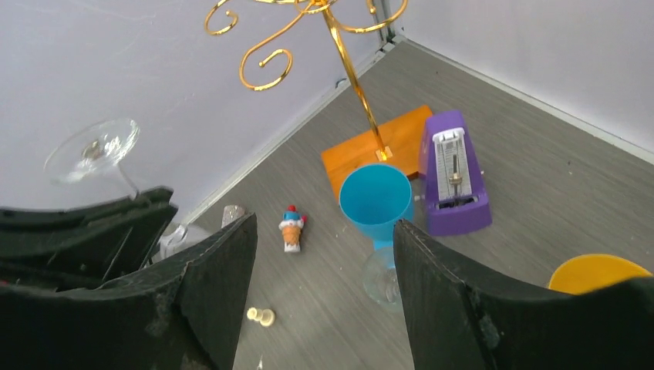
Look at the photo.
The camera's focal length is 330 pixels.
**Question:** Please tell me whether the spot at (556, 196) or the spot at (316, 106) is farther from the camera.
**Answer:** the spot at (316, 106)

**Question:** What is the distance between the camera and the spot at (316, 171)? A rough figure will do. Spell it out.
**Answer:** sixty-four centimetres

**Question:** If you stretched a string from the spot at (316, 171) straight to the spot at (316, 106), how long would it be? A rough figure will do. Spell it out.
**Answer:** seventeen centimetres

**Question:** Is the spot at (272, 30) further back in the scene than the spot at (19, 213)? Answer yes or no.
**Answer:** yes

